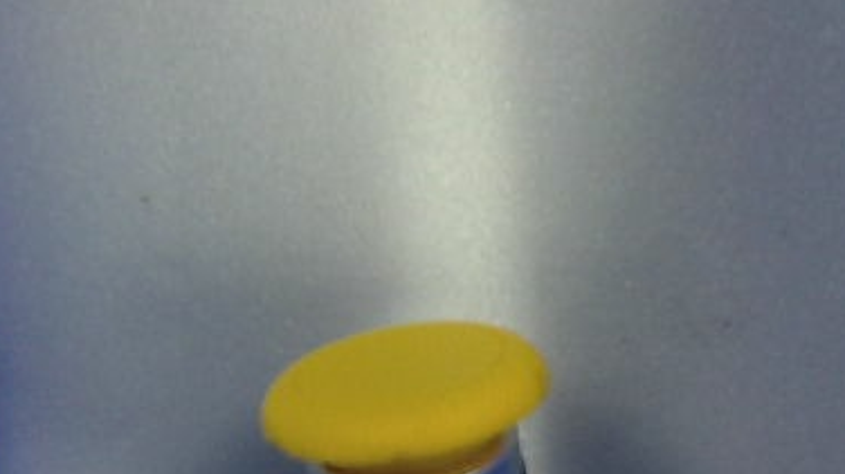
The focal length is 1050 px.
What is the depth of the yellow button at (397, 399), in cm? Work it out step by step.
Physical span ≈ 4.0 cm
Edge pixels: (264, 410), (547, 388)
Span in the image = sqrt((547 - 264)^2 + (410 - 388)^2) = 284 px
Distance from the camera = focal length * physical span / span in the image = 1050 * 4.0 / 284 = 14.8 cm
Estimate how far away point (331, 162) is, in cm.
18.3
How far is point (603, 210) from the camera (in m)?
0.180
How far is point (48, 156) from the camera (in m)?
0.187
